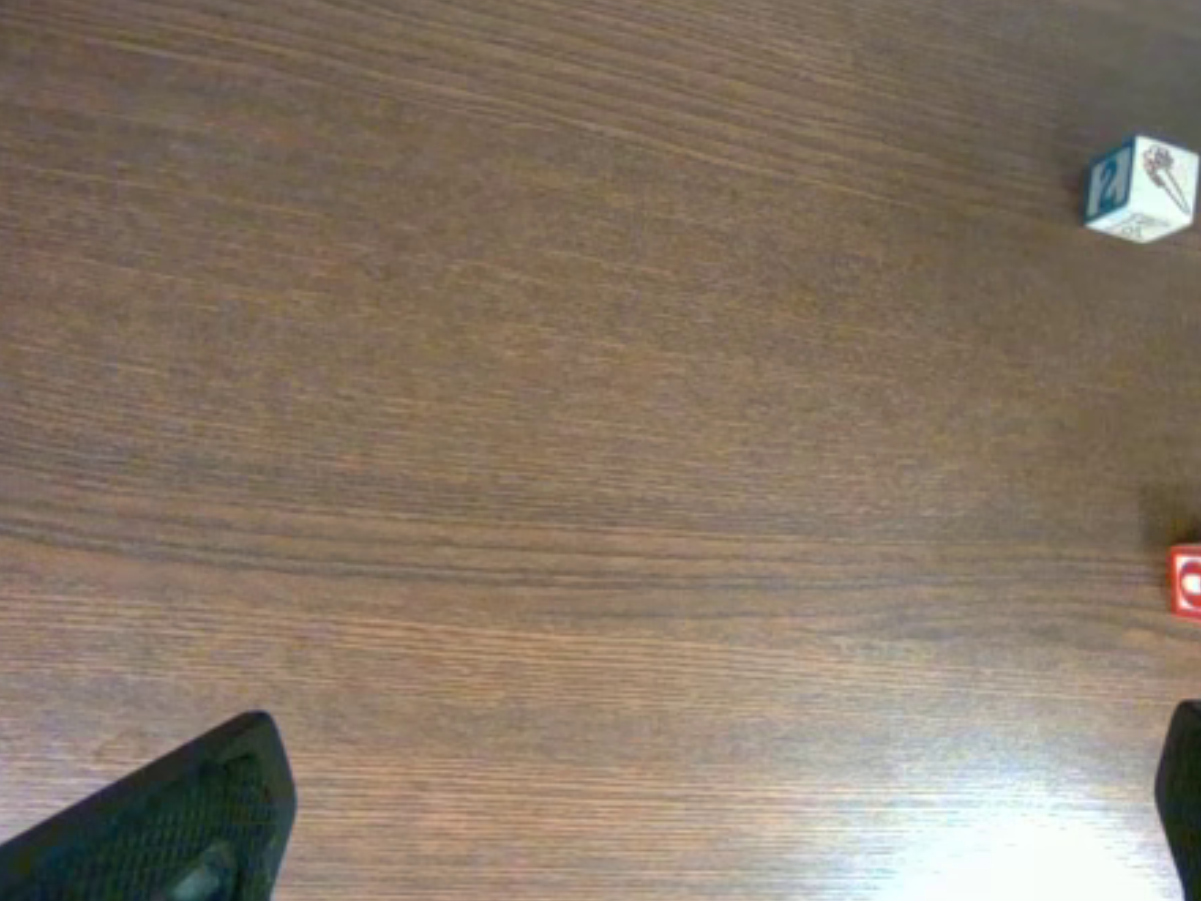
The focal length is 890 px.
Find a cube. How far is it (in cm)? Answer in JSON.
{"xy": [1145, 178], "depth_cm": 34.8}
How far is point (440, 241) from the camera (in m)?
0.306
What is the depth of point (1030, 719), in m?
0.350
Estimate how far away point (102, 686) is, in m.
0.269
